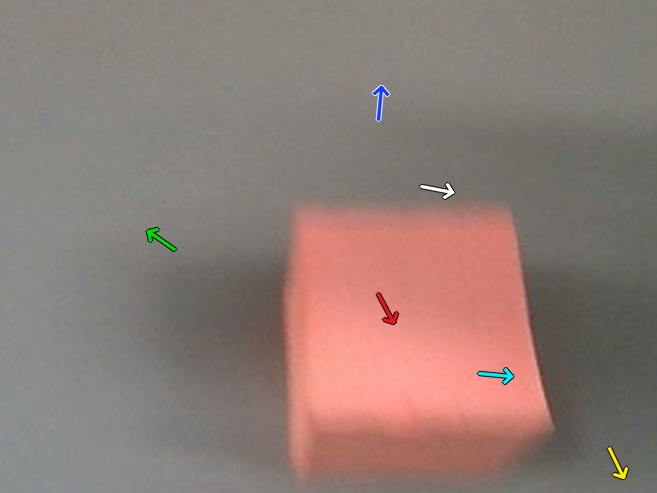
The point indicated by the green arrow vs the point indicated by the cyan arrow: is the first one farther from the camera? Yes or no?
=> Yes.
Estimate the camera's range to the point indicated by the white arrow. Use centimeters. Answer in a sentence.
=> From where the picture was taken, the point indicated by the white arrow is about 34.8 centimetres away.
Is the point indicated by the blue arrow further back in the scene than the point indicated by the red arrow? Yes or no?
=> Yes.
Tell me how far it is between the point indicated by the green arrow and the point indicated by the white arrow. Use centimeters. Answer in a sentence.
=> Measured in 3D, the distance from the point indicated by the green arrow to the point indicated by the white arrow is 10.9 centimetres.
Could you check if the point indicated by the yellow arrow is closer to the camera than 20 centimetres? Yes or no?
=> No.
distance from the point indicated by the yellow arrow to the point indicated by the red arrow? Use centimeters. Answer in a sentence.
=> Going straight from the point indicated by the yellow arrow to the point indicated by the red arrow covers 10.2 centimetres.
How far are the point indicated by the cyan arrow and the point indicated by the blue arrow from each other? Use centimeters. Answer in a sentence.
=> distance from the point indicated by the cyan arrow to the point indicated by the blue arrow is roughly 14.9 centimetres
